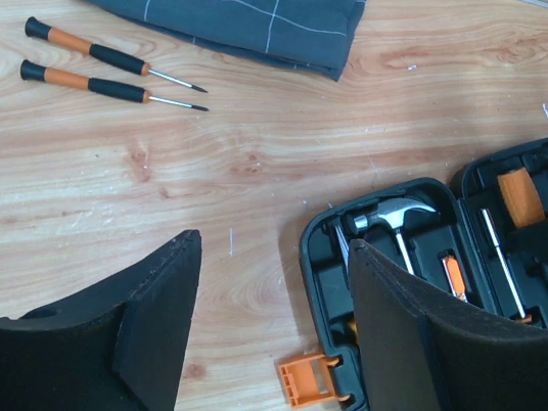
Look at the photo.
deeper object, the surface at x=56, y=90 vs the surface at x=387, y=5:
surface at x=387, y=5
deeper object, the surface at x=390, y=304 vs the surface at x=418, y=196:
surface at x=418, y=196
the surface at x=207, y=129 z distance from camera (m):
0.332
